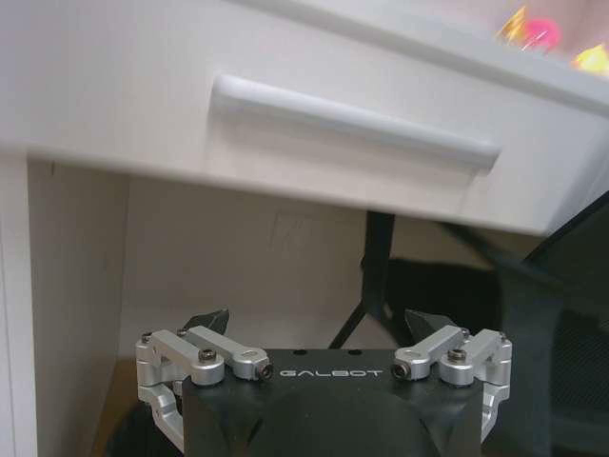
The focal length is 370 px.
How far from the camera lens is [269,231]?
745 millimetres
